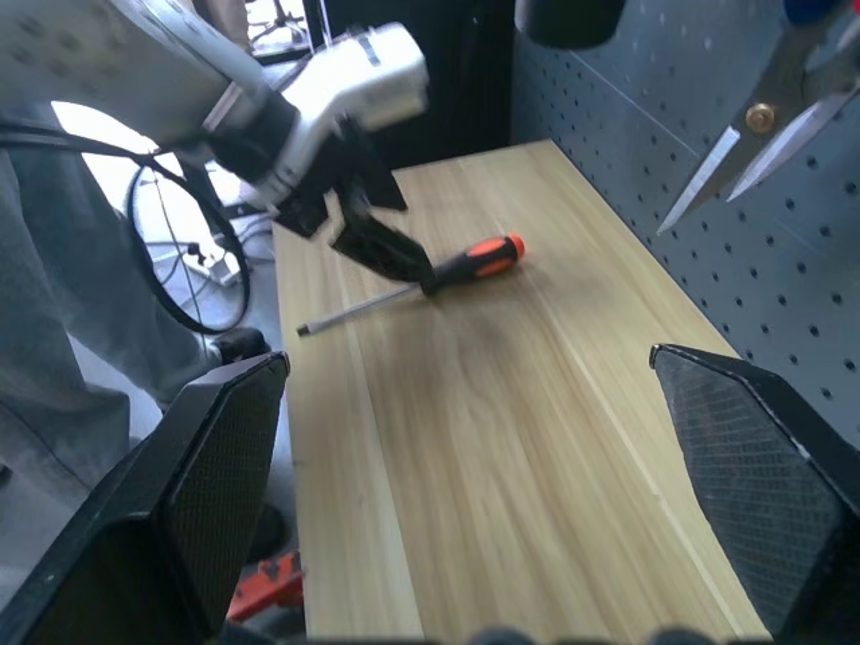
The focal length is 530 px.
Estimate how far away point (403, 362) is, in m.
0.36
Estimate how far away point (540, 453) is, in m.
0.30
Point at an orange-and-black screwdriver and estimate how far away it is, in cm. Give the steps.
Pixel: (493, 255)
Edges: (298, 334), (523, 244)
Size in the image = sqrt((523 - 298)^2 + (334 - 244)^2) = 242 px
Real size: about 18.0 cm
Depth = focal length * real size / size in the image = 530 * 18.0 / 242 = 39.4 cm
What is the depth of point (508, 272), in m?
0.41
